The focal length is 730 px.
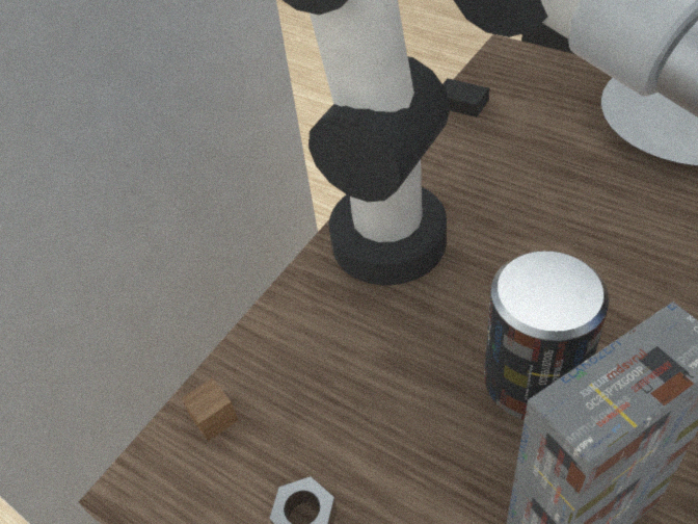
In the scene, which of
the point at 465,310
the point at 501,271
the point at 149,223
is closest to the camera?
the point at 501,271

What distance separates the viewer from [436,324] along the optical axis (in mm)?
593

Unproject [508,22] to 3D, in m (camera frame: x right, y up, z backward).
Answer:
(0.112, 0.168, -0.511)

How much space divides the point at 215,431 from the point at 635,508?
0.292 meters

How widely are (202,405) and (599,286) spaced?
0.952 ft

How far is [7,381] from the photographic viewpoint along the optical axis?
2.883ft

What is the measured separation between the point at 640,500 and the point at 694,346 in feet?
0.438

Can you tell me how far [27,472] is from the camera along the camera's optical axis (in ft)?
3.167

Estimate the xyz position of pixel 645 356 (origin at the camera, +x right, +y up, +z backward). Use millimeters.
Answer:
(144, -46, -353)

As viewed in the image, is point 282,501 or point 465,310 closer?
point 282,501

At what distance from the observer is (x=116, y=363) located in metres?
1.040

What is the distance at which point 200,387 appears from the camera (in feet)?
1.778

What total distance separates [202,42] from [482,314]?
1.872ft

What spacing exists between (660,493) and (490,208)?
0.298 metres

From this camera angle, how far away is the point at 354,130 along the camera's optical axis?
0.512 metres

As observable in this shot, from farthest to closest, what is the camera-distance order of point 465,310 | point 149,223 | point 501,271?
point 149,223, point 465,310, point 501,271

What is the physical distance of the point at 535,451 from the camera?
364 millimetres

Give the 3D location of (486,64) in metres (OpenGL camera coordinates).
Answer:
(0.157, 0.224, -0.827)

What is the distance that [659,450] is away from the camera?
382 millimetres

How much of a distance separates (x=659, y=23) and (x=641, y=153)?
0.292 meters

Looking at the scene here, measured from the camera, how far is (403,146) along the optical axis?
1.698 feet
